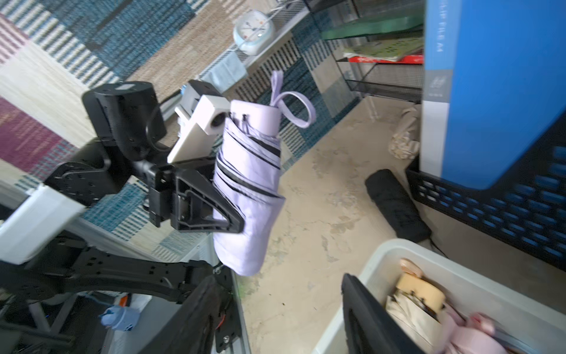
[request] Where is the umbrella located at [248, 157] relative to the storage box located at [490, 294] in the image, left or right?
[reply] left
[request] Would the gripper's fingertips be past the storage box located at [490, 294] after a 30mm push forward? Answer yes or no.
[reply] no
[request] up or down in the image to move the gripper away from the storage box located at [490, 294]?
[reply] up
